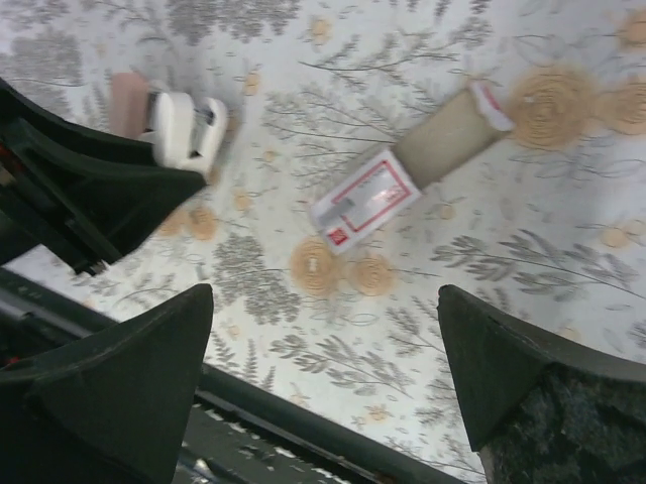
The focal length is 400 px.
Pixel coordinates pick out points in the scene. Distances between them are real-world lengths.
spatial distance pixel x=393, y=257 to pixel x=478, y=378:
15 centimeters
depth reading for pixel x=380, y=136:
26 centimeters
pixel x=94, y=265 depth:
24 centimeters
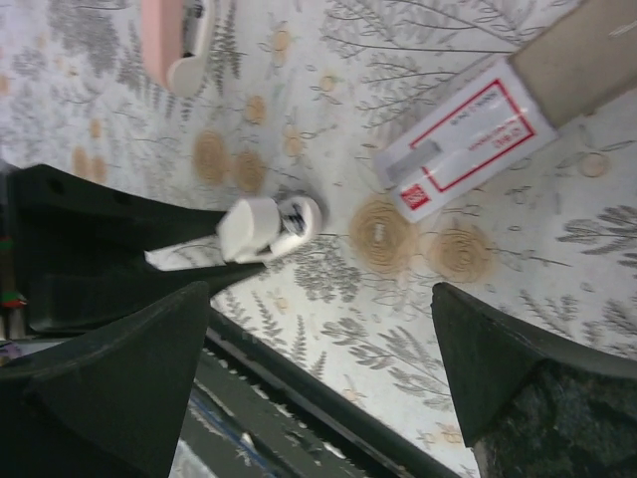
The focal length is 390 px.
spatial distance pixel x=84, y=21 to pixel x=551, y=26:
39 centimeters
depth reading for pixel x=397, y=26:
18 centimeters
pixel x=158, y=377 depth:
10 centimeters
